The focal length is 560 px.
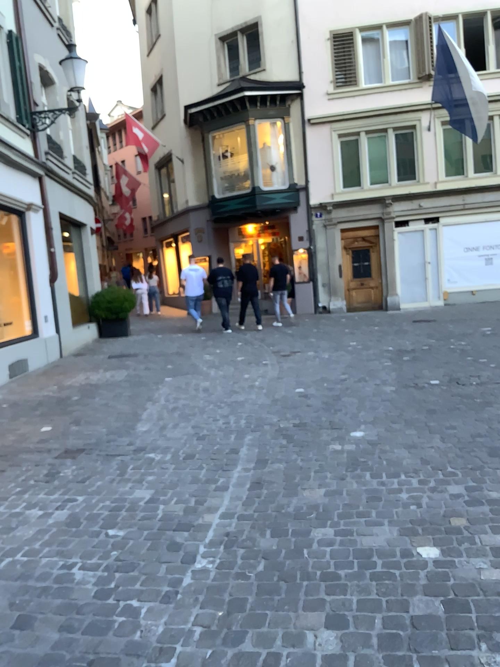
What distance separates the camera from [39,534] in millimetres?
2908

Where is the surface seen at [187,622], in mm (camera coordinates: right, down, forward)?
(-229, 1106, 2092)

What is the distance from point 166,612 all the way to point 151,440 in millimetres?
2291

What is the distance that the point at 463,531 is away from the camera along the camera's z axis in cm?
252

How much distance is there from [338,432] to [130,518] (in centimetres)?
178

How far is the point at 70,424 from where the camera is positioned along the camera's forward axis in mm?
4984

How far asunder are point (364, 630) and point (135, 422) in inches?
132

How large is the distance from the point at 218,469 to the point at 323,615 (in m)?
1.71

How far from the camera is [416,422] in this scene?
13.8 feet

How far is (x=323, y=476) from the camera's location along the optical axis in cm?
336

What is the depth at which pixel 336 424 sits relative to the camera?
4.41m

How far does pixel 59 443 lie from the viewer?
14.6ft

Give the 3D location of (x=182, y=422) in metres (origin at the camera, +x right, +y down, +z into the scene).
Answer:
(-0.58, 0.84, 4.91)

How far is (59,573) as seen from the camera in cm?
252

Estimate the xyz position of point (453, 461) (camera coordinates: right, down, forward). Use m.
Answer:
(1.22, 0.81, 3.35)

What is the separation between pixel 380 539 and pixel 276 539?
0.48 meters

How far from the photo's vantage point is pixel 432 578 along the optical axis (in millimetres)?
2189
